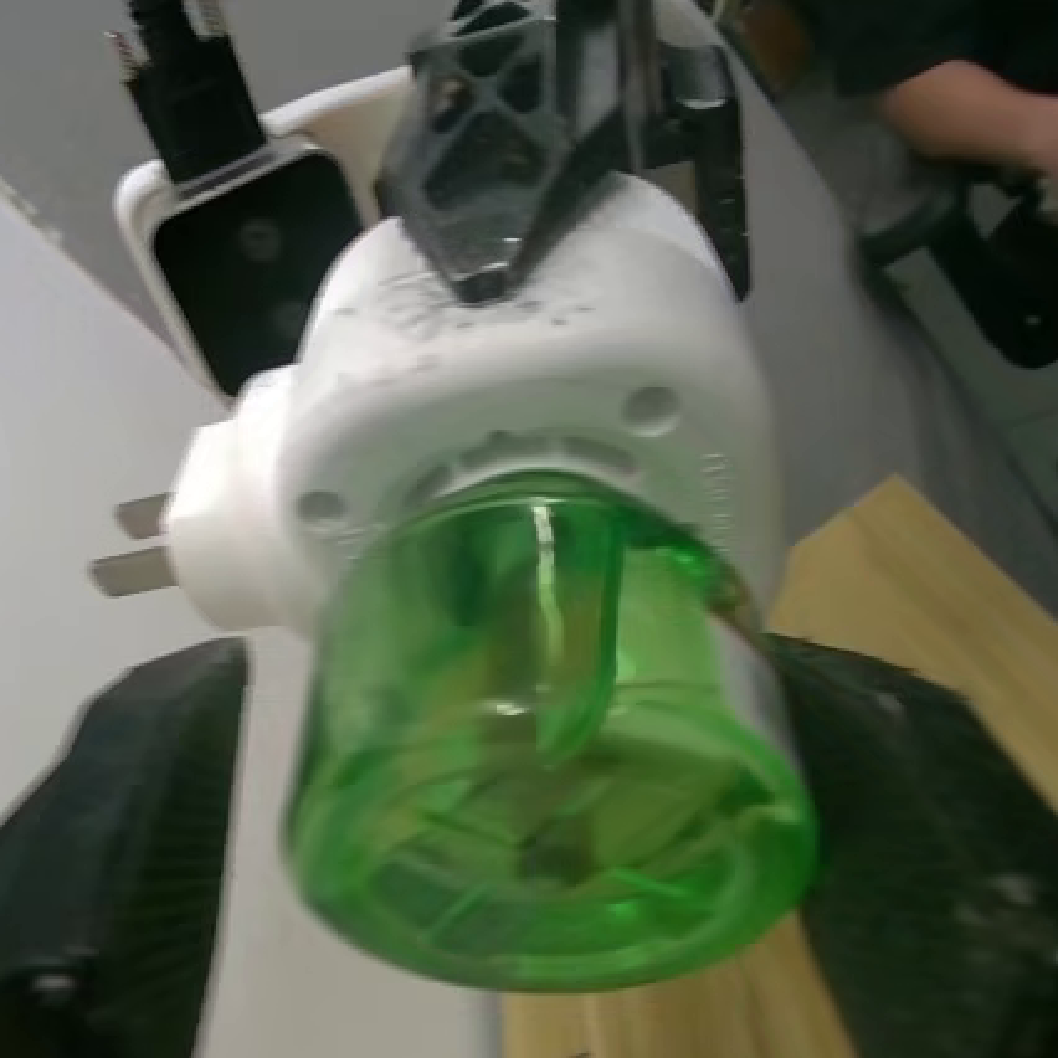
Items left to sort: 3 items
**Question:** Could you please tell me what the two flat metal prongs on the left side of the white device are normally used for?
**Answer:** They are normally used for plugging the device into a wall socket to get electricity.

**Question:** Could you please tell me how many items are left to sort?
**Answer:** There are 3 items left to sort.

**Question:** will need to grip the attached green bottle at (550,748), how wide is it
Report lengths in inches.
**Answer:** Approx. 1.4 inches

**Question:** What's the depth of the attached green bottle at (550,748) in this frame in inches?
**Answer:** Approx. 2.9 inches

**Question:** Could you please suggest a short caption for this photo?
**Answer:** Plug-in device held by a gripper

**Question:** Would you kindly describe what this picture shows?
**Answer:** A white plug-in device with a translucent green container attached is seen up close between dark gripper parts, with a pale surface, some wood, and a person's arm in the background.

